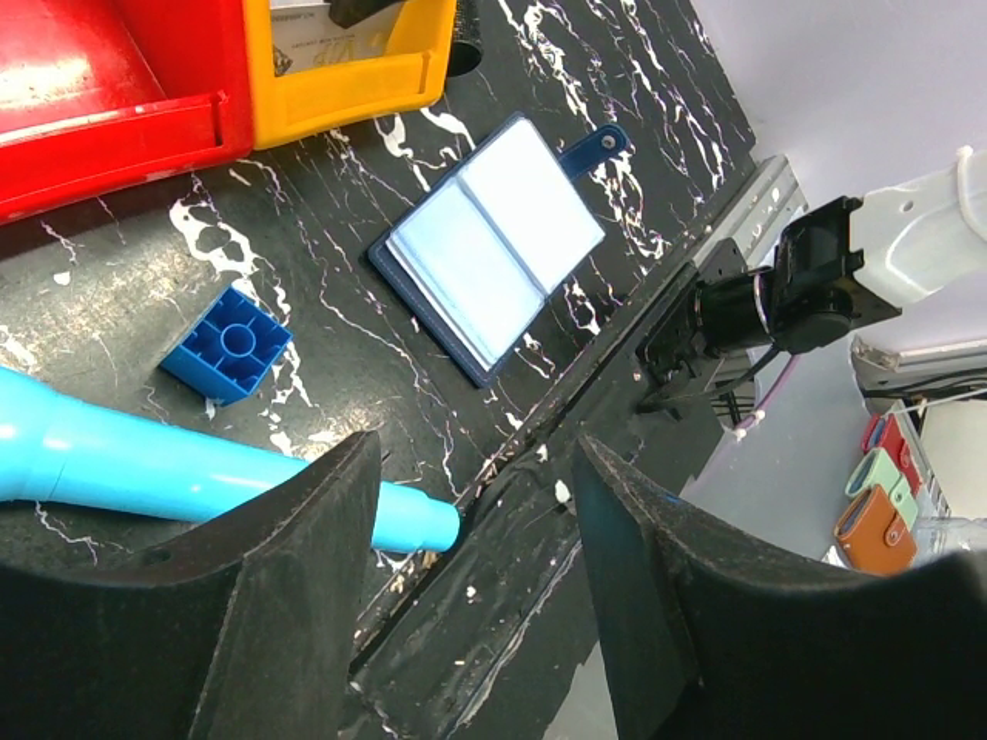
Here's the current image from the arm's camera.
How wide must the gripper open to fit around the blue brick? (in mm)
31 mm
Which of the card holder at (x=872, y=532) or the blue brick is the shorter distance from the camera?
The blue brick
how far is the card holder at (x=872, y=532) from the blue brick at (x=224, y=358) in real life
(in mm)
658 mm
